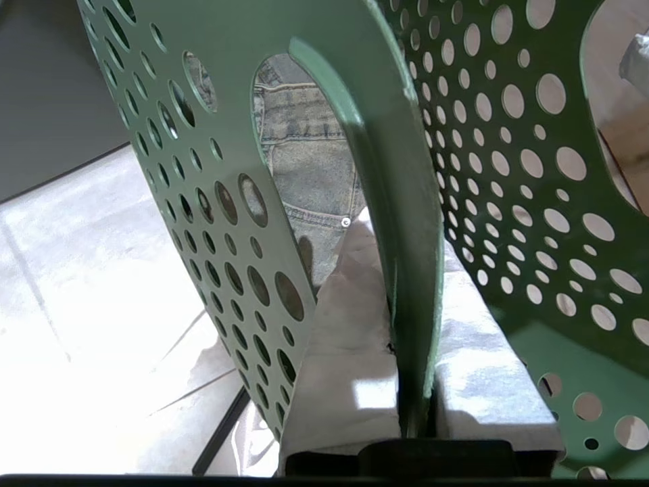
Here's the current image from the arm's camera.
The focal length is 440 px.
Along the camera's viewing axis, the pale tiled floor at (57, 270) is 72 cm out.
Pixel (94, 258) lies at roughly 73 cm from the camera.
The camera sees pixel (17, 76) at a depth of 51 cm.
